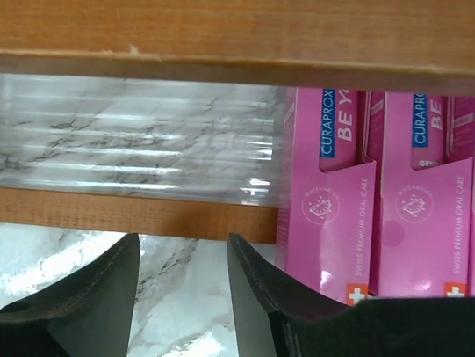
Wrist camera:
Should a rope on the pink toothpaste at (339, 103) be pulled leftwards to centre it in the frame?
yes
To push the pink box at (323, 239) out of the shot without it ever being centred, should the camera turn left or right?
left
